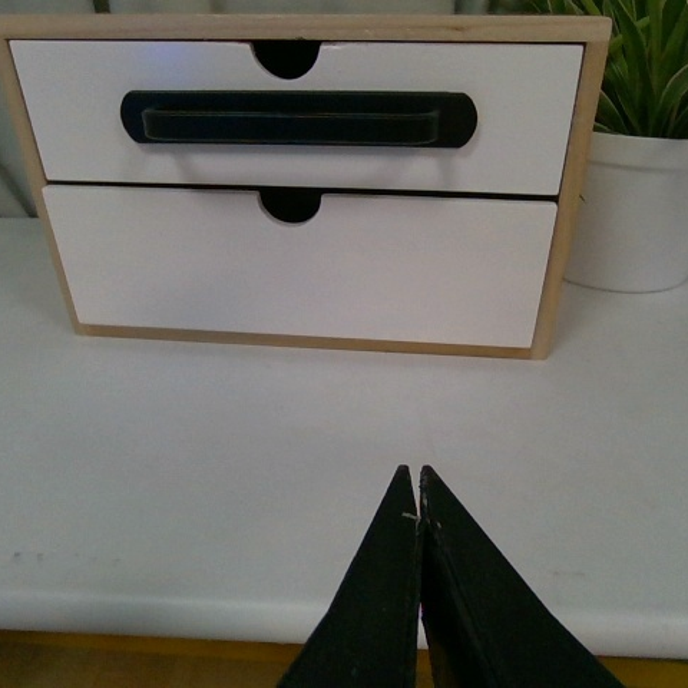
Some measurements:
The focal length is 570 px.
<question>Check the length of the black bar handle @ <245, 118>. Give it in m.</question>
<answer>0.204m</answer>
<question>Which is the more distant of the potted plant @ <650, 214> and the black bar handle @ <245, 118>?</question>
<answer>The potted plant</answer>
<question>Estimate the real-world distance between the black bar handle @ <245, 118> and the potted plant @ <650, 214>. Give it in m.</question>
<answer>0.325m</answer>
